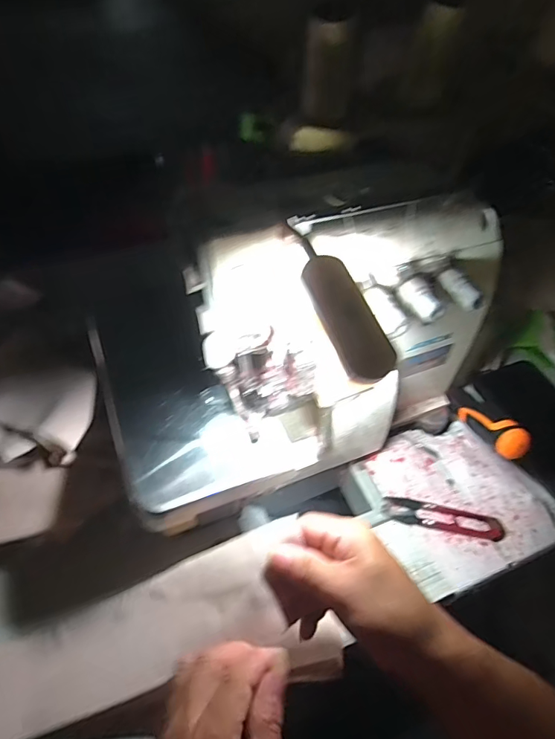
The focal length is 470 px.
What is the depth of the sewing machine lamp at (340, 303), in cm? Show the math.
Endpoints: (286, 222), (369, 383)
Real size ~ 10.2 cm
Apparent size = sqrt((369 - 286)**2 + (383 - 222)**2) = 181 px
Distance from the camera = focal length * real size / apparent size = 470 * 10.2 / 181 = 26.5 cm
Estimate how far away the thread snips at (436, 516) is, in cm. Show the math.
Endpoints: (382, 506), (505, 531)
Real size ~ 11.3 cm
Apparent size = sqrt((505 - 382)**2 + (531 - 506)**2) = 126 px
Distance from the camera = focal length * real size / apparent size = 470 * 11.3 / 126 = 42.2 cm
